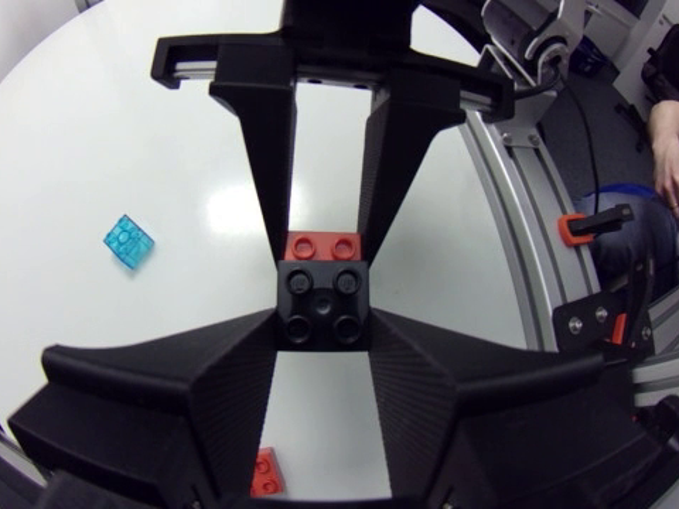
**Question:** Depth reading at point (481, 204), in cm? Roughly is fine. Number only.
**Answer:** 28

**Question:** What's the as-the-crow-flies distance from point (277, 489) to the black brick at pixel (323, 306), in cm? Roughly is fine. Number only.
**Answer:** 15

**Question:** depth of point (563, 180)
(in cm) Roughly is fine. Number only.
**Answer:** 122

